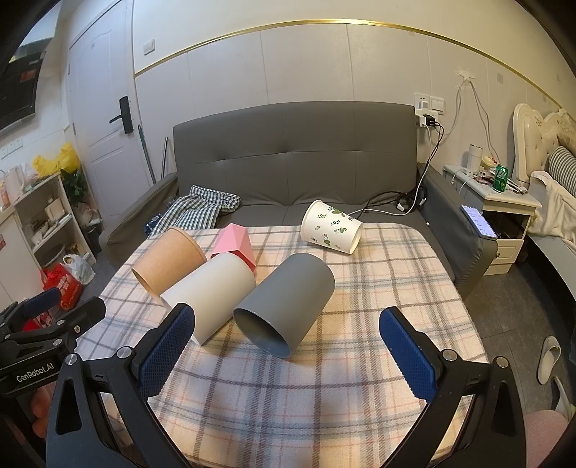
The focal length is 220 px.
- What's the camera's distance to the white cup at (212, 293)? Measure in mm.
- ~217 mm.
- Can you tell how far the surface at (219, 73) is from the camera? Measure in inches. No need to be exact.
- ~32 in.
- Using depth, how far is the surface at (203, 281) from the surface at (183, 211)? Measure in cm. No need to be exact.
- ~76 cm.
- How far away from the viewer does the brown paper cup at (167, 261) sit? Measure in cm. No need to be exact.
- ~26 cm.
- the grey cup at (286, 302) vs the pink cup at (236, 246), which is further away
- The pink cup.
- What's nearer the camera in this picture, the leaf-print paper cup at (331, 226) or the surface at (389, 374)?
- The surface at (389, 374).
